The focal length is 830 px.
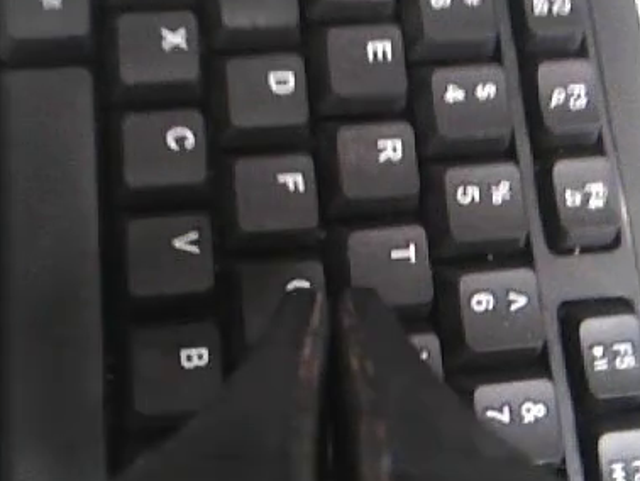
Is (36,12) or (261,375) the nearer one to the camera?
(261,375)

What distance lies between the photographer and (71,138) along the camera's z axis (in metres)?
0.15

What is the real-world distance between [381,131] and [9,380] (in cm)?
7.6

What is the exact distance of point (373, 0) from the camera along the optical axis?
15.4 cm

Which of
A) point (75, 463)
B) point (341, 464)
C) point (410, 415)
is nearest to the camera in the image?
point (410, 415)

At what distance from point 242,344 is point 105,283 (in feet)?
0.08

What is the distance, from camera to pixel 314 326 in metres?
0.10

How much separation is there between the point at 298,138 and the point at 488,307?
0.148 feet

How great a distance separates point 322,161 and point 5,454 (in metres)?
0.07

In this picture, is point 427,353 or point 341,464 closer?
point 341,464

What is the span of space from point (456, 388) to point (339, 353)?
5.2cm

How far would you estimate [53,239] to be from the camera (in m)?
0.14

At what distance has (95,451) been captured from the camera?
139 millimetres

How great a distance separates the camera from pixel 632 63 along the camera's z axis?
6.31 inches

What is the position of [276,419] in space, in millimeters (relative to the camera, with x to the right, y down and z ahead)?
(-4, 17, 81)

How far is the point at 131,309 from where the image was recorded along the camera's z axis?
144mm

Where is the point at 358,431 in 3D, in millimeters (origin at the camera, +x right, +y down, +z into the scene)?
(4, 19, 85)

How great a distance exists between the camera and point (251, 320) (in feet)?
0.47

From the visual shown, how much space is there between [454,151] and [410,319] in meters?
0.03

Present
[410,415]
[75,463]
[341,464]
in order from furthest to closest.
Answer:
[75,463]
[341,464]
[410,415]

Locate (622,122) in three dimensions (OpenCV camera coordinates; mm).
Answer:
(58, -22, 158)

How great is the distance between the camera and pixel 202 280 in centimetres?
14.4

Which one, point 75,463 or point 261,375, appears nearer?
point 261,375
